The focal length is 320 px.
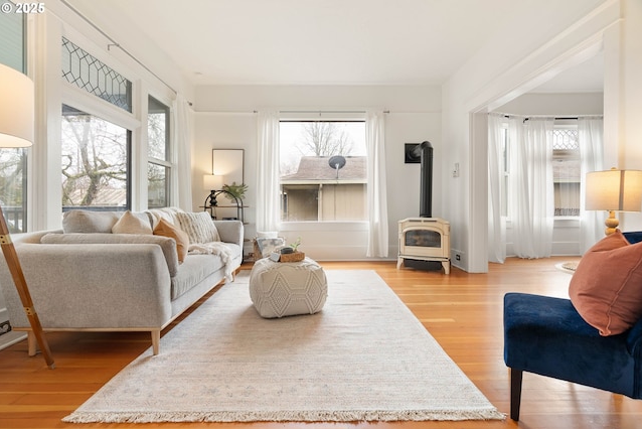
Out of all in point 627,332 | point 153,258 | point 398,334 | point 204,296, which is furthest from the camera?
point 204,296

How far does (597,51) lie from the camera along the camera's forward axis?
252cm

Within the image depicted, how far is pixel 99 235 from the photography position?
2.07 metres

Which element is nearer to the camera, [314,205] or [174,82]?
[174,82]

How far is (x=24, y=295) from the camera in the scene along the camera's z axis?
1.74 metres

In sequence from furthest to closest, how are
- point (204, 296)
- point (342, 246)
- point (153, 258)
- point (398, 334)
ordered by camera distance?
point (342, 246), point (204, 296), point (398, 334), point (153, 258)

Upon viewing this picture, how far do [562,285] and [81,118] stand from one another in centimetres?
529

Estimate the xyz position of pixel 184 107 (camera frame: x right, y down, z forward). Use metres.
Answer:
(-1.98, -1.56, 4.69)

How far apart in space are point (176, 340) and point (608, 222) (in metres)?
2.92

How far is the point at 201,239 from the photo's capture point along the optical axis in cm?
360

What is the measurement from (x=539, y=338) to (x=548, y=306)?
0.26 meters

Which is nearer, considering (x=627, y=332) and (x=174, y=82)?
(x=627, y=332)

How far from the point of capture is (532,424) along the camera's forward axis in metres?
1.40

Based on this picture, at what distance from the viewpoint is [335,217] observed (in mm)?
5449

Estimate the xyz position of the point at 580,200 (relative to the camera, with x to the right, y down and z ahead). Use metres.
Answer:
(4.55, -0.24, 5.65)

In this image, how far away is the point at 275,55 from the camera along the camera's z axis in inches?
169

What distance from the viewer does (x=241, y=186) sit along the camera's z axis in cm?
513

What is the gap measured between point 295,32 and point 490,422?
12.8ft

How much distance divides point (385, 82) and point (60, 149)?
4396 millimetres

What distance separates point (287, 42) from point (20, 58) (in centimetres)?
259

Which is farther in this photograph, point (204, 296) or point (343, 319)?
point (204, 296)

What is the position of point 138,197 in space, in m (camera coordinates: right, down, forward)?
(-2.09, -0.19, 3.68)

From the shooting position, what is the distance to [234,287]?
142 inches
